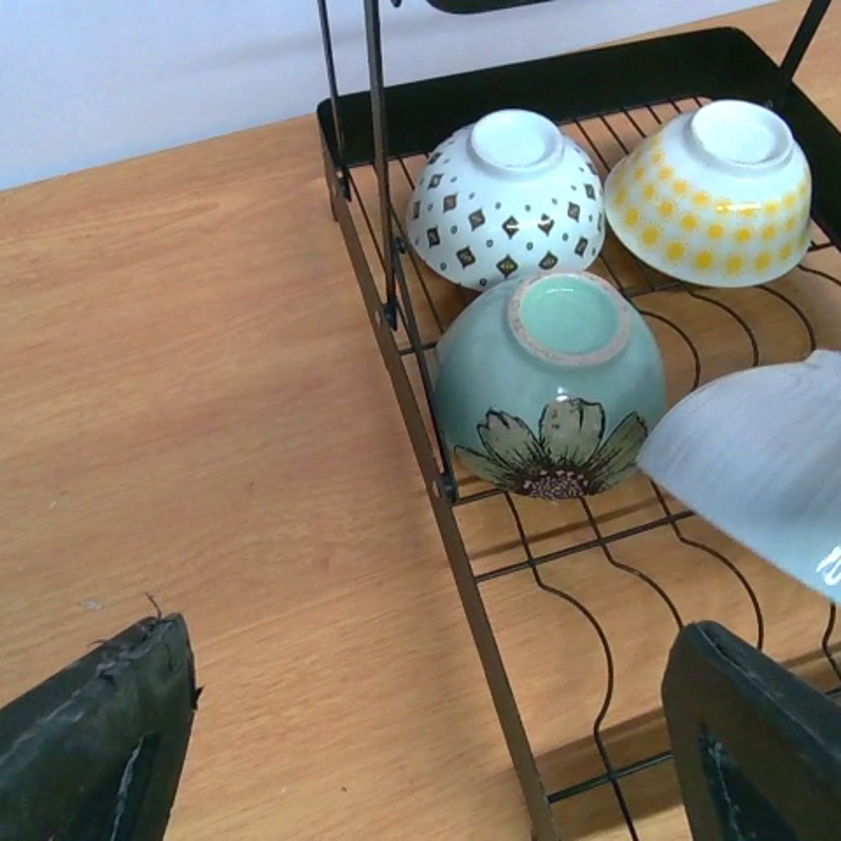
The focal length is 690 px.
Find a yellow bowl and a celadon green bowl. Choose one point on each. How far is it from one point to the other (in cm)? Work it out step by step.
Yellow bowl: at (706, 202), depth ≈ 36.1 cm
Celadon green bowl: at (552, 384), depth ≈ 29.1 cm
Gap across the image ≈ 13.8 cm
Depth gap = 36.1 - 29.1 = 7.0 cm
Straight-line distance = √(gap across the image² + depth gap²) = √(13.8² + 7.0²) = 15.5 cm
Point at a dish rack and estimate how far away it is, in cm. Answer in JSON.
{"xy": [598, 95], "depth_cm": 45.1}
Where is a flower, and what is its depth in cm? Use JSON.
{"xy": [563, 463], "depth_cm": 30.4}
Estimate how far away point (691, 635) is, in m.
0.087
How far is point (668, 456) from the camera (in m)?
0.224
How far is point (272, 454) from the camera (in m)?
0.361
